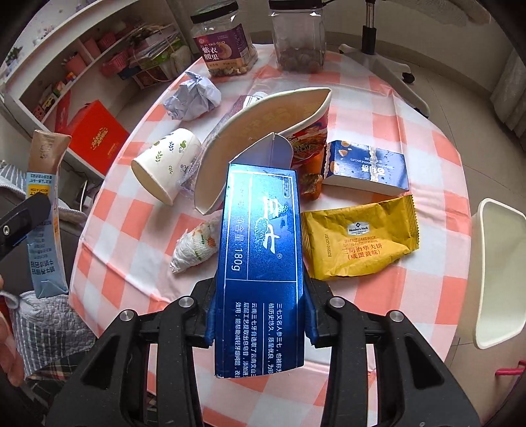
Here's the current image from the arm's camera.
Input: Does the blue box at (x=260, y=315) measure less than 0.019 m from side to side? Write 1 for yes and 0 for no.
Output: 0
Input: Which of the blue box at (x=260, y=315) and the yellow wrapper is at the front, depth-wise?
Output: the blue box
